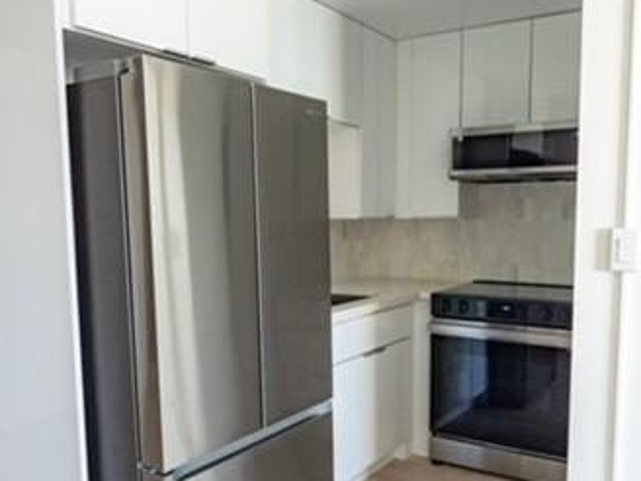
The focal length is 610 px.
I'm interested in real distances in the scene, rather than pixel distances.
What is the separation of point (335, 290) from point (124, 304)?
1856 mm

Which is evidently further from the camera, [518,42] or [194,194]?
[518,42]

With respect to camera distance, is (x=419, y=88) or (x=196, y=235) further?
(x=419, y=88)

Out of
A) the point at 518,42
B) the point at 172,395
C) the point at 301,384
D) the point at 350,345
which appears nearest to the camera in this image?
the point at 172,395

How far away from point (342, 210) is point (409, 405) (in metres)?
1.13

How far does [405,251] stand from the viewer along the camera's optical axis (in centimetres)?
386

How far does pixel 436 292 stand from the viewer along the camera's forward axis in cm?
317

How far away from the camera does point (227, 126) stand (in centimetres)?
171

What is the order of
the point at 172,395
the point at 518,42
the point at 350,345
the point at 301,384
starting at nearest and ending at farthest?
the point at 172,395, the point at 301,384, the point at 350,345, the point at 518,42

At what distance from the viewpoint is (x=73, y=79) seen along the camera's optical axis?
5.40 feet

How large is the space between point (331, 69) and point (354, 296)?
1.12 meters

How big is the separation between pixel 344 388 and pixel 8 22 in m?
1.84

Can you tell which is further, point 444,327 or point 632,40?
point 444,327

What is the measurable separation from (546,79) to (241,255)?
2119 millimetres

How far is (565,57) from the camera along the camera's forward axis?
3.07 metres

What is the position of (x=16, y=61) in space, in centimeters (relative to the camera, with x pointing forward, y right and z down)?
(167, -79, -46)

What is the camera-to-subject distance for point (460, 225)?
3653 mm

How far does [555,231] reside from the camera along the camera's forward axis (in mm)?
3331

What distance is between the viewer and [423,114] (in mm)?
3528

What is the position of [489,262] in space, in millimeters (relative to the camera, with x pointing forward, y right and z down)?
(3554, 1000, 137)

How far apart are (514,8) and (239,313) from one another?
7.33ft

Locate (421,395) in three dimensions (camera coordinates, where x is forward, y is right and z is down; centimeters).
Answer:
(325, 55, 85)

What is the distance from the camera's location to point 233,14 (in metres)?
2.11
